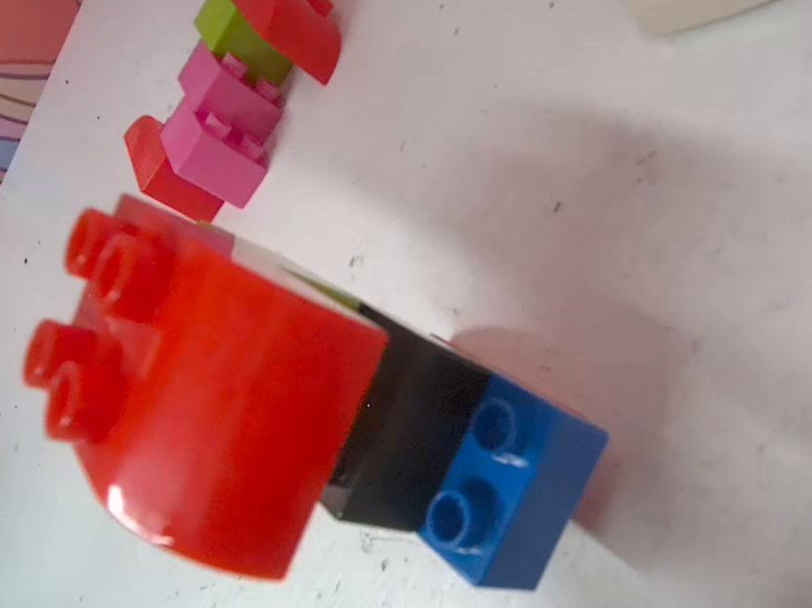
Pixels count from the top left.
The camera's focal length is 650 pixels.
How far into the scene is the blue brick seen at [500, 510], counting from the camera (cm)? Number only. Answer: 11.0
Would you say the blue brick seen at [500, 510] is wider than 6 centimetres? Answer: Nope
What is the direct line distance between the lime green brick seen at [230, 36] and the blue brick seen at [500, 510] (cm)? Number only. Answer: 23.3
